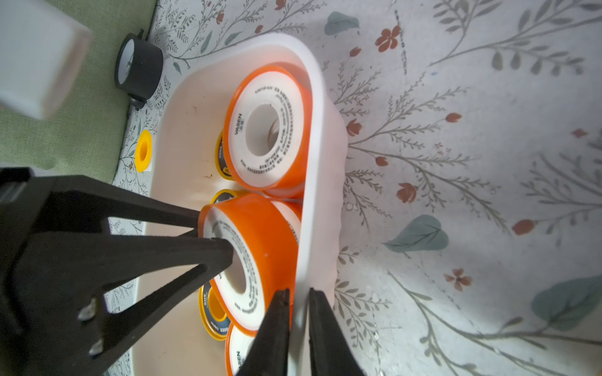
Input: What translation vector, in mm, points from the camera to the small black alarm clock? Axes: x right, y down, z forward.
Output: (-249, -172, 328)
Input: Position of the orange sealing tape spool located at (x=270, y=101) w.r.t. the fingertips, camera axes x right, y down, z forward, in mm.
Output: (-17, -98, 34)
